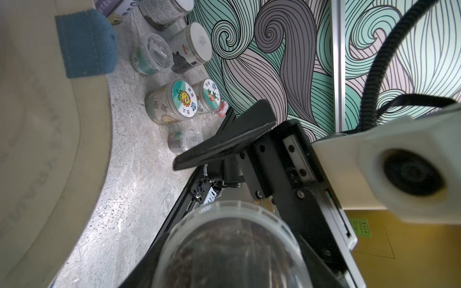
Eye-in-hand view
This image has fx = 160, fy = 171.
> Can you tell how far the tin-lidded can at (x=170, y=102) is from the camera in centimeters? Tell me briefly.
Depth: 32.3 cm.
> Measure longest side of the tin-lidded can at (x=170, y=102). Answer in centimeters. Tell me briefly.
That's around 11.2 cm.
